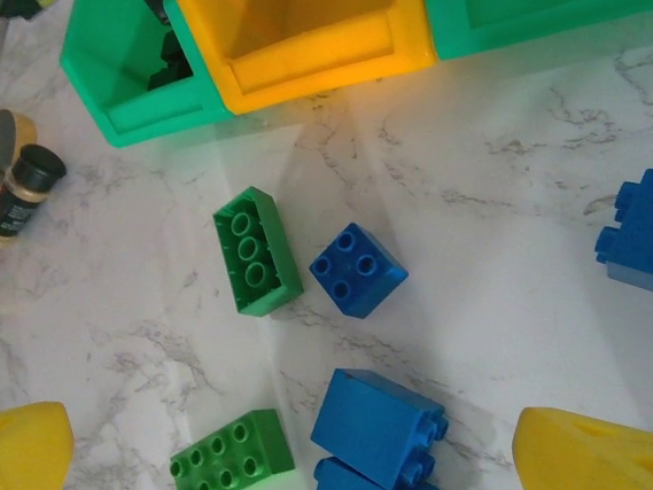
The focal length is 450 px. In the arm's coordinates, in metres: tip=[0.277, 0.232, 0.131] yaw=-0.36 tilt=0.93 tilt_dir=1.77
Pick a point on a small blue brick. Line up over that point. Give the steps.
Small blue brick: pixel (358, 270)
Spot straight below the gripper: (461, 418)
Offset right in the image ≈ -0.030 m
Offset up in the image ≈ 0.062 m
Image right, in the arm's axes = (cos(yaw), sin(yaw)) = (cos(-0.36), sin(-0.36)) = (0.936, -0.352)
Image up, in the arm's axes = (-sin(yaw), cos(yaw)) = (0.352, 0.936)
Move = offset right * image right + offset up * image up = -0.030 * (0.936, -0.352) + 0.062 * (0.352, 0.936) = (-0.006, 0.069) m
Target = tip + move = (0.277, 0.232) + (-0.006, 0.069) = (0.271, 0.301) m
Distance to move = sqrt((-0.006)^2 + 0.069^2) = 0.069 m
Lined up to begin with (within 0.02 m)? 0.069 >= 0.02, so no
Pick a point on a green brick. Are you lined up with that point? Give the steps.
Green brick: pixel (257, 253)
Spot straight below the gripper: (461, 418)
Offset right in the image ≈ -0.087 m
Offset up in the image ≈ 0.081 m
Image right, in the arm's axes = (cos(yaw), sin(yaw)) = (cos(-0.36), sin(-0.36)) = (0.936, -0.352)
Image up, in the arm's axes = (-sin(yaw), cos(yaw)) = (0.352, 0.936)
Move = offset right * image right + offset up * image up = -0.087 * (0.936, -0.352) + 0.081 * (0.352, 0.936) = (-0.053, 0.106) m
Target = tip + move = (0.277, 0.232) + (-0.053, 0.106) = (0.224, 0.338) m
Distance to move = sqrt((-0.053)^2 + 0.106^2) = 0.119 m
Lined up (within 0.02 m)? 0.119 >= 0.02, so no
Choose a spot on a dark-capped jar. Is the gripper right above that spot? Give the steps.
Dark-capped jar: pixel (16, 195)
Spot straight below the gripper: (461, 418)
Offset right in the image ≈ -0.364 m
Offset up in the image ≈ 0.186 m
Image right, in the arm's axes = (cos(yaw), sin(yaw)) = (cos(-0.36), sin(-0.36)) = (0.936, -0.352)
Image up, in the arm's axes = (-sin(yaw), cos(yaw)) = (0.352, 0.936)
Move = offset right * image right + offset up * image up = -0.364 * (0.936, -0.352) + 0.186 * (0.352, 0.936) = (-0.275, 0.302) m
Target = tip + move = (0.277, 0.232) + (-0.275, 0.302) = (0.002, 0.534) m
Distance to move = sqrt((-0.275)^2 + 0.302^2) = 0.408 m
Lined up (within 0.02 m)? 0.408 >= 0.02, so no
